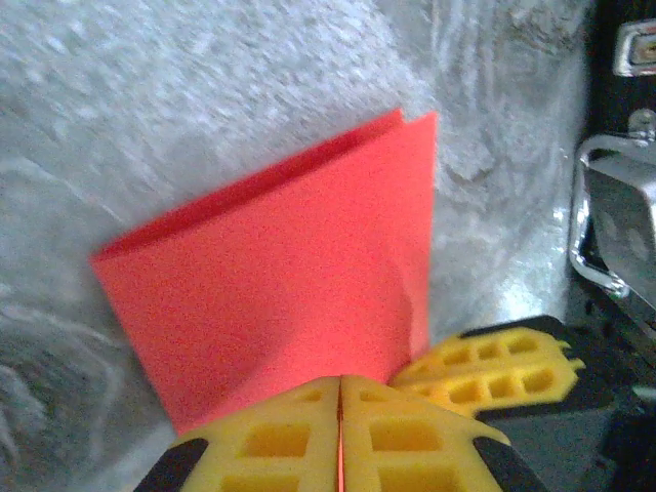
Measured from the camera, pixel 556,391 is 123 mm away.
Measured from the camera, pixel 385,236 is 132 mm away.
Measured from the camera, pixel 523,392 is 128 mm away.
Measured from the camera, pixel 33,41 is 61 mm away.
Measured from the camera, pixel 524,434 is 119 mm away.
